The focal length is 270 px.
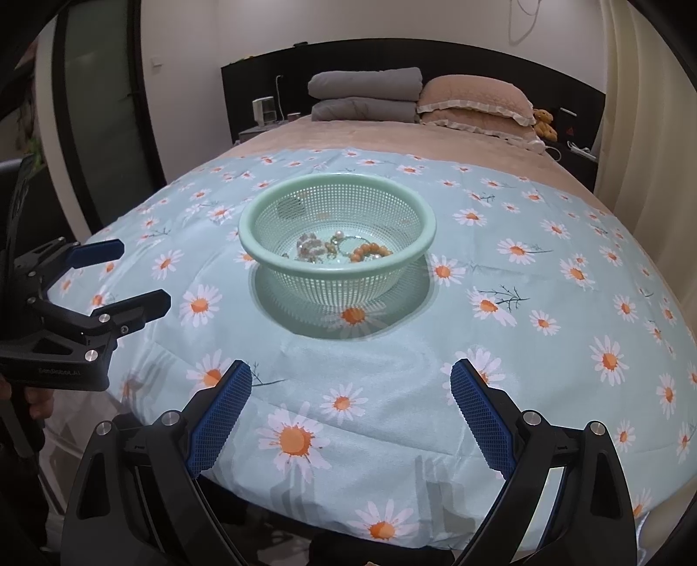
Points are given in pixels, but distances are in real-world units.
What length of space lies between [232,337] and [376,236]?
0.23 metres

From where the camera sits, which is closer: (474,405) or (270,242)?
(474,405)

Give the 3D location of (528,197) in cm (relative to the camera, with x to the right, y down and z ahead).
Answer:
(40.3, -20.6, 47.3)

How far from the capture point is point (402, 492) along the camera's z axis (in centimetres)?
15.4

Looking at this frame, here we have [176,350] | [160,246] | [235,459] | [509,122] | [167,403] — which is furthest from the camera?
[509,122]

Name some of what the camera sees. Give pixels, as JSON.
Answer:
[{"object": "mint green mesh basket", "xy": [429, 230]}, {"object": "orange bead bracelet", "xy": [369, 251]}]

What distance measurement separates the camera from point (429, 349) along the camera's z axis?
230 mm

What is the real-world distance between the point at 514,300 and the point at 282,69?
7.124ft

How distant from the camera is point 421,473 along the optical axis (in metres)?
0.16

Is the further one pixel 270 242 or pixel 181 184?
pixel 181 184

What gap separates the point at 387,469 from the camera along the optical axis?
0.548ft

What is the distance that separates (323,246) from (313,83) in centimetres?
140.5

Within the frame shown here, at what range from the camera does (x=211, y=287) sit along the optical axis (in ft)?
0.99

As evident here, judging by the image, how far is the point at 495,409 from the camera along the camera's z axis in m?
0.07

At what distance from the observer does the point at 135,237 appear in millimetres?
425

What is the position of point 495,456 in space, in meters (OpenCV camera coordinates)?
(0.049, 0.054, 0.065)

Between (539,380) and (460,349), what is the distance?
3.46 inches

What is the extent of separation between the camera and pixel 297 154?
71.6 centimetres
